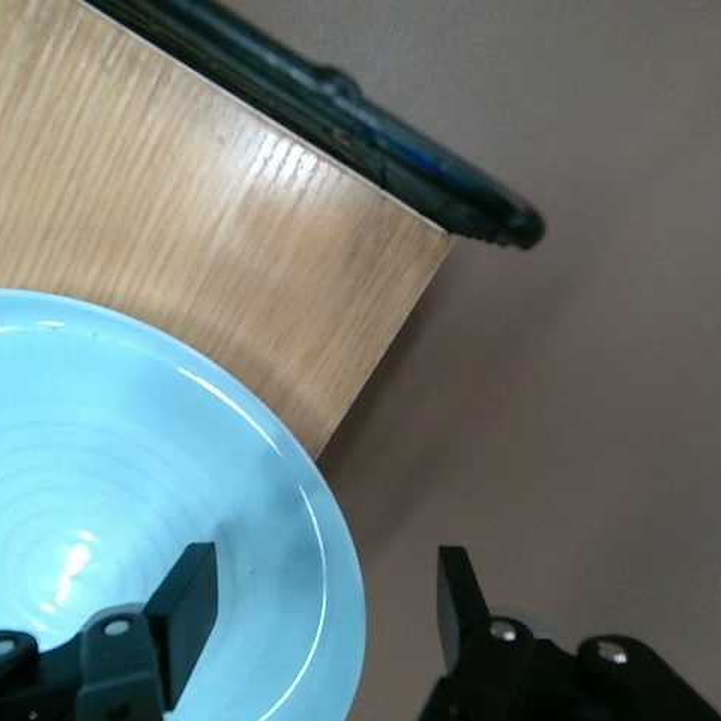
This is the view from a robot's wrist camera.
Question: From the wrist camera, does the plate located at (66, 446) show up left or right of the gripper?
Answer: left

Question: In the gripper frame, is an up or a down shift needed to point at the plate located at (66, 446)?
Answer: up

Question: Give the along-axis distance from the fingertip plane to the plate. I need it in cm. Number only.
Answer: 0.8

